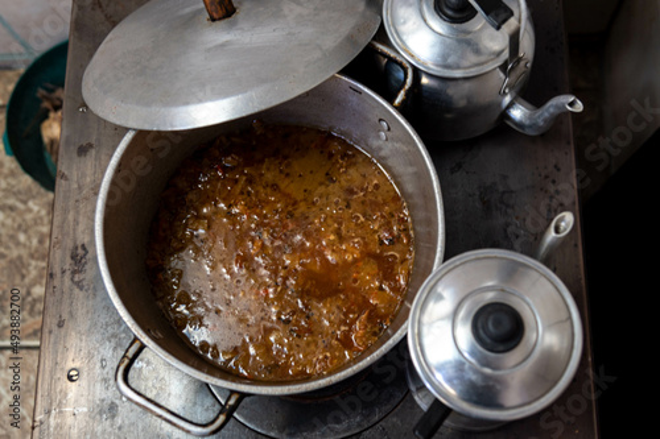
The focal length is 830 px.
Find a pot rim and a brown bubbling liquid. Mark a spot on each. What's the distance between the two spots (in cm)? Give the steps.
Pot rim: at (260, 385), depth ≈ 70.0 cm
Brown bubbling liquid: at (281, 251), depth ≈ 83.5 cm
Offset in the image plane ≈ 10.8 cm
Depth offset = 83.5 − 70.0 = 13.5 cm
Distance = √(offset in the image plane² + depth offset²) = √(10.8² + 13.5²) = 17.3 cm
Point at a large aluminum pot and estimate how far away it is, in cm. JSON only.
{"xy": [164, 160], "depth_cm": 84.2}
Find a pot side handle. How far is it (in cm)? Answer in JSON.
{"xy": [164, 410], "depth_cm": 73.1}
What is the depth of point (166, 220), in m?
0.85
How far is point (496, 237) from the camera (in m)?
0.84
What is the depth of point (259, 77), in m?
0.69
